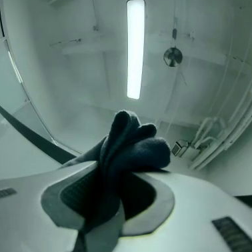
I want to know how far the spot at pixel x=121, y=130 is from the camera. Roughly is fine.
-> 0.1m
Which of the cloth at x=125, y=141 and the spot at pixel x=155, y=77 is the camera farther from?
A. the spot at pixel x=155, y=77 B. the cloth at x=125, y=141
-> A
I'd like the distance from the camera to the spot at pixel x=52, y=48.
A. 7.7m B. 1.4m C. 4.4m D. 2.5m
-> B
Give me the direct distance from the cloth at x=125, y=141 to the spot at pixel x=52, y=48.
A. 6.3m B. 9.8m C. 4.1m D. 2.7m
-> D
